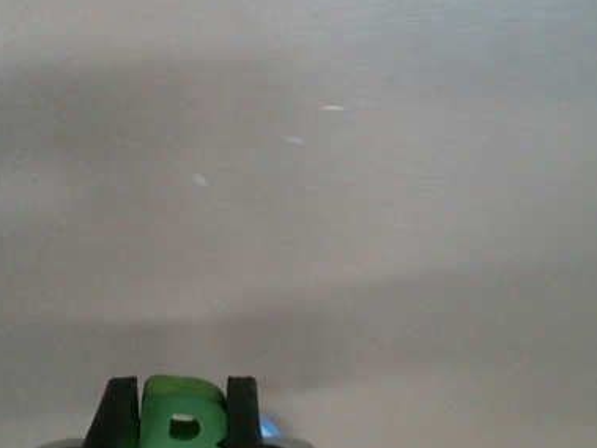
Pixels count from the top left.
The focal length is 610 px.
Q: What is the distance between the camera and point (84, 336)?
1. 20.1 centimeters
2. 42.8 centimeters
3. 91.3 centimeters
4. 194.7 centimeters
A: 1.
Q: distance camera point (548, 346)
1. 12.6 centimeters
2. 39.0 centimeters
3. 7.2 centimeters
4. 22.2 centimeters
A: 4.
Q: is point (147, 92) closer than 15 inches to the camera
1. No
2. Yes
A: 2.
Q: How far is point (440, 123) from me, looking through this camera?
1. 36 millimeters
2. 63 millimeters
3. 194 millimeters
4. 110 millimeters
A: 3.
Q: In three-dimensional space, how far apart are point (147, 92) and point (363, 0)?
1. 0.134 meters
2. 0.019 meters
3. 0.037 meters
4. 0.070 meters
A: 4.
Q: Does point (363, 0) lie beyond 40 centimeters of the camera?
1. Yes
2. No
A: 2.
